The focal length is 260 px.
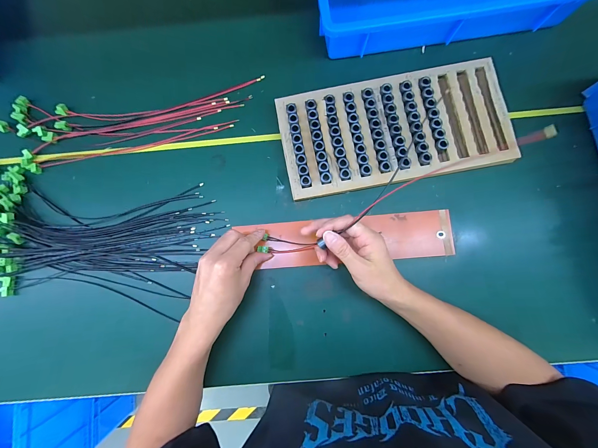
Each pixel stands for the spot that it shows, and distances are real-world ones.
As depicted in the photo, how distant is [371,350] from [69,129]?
0.621 meters

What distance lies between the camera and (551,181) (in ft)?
1.335

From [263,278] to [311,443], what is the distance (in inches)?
8.50

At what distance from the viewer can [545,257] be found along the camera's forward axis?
0.400 metres

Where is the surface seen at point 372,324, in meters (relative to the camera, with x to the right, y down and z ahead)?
(0.111, 0.152, 0.388)

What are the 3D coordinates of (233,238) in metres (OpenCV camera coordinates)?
(-0.091, 0.020, 0.357)

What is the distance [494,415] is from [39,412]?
1.011 meters

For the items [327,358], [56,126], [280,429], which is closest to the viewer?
[280,429]

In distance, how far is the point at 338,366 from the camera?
1.288ft

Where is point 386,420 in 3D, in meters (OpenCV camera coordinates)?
(0.097, 0.219, 0.287)

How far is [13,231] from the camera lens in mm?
417

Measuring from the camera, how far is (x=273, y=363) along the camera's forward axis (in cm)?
39.2

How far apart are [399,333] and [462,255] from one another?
15.9cm

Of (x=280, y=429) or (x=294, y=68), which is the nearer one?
(x=280, y=429)

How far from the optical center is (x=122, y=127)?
0.452 m

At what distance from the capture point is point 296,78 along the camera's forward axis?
451 mm

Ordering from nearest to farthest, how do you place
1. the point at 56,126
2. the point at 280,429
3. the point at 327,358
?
1. the point at 280,429
2. the point at 327,358
3. the point at 56,126

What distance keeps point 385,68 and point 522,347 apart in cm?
45.1

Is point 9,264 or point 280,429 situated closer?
point 280,429

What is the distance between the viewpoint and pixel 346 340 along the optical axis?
0.396 meters

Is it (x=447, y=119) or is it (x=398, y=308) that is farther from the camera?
(x=447, y=119)

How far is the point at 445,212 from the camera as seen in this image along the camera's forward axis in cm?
40.3

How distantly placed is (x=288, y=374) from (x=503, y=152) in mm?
474
